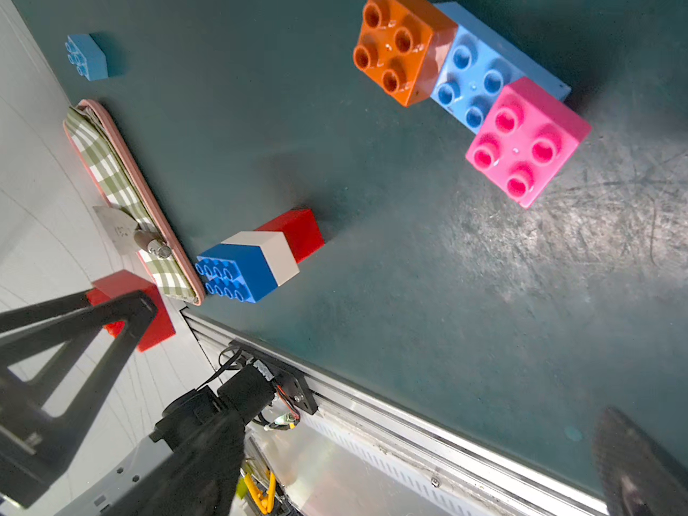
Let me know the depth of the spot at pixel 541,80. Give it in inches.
5.0

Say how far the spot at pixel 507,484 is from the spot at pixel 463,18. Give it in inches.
12.4

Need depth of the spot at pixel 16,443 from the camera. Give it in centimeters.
18.9

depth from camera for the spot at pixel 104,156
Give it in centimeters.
60.6

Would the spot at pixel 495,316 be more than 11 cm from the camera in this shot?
Yes

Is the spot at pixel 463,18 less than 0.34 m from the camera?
Yes

